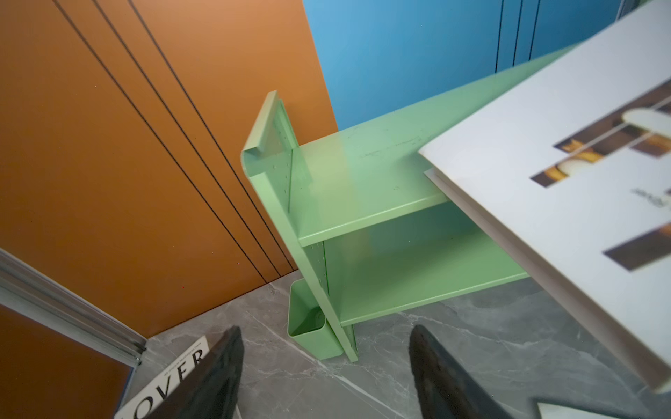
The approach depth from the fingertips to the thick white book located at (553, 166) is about 3 in.
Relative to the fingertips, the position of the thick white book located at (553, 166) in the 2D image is higher.
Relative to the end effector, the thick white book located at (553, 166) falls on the right.
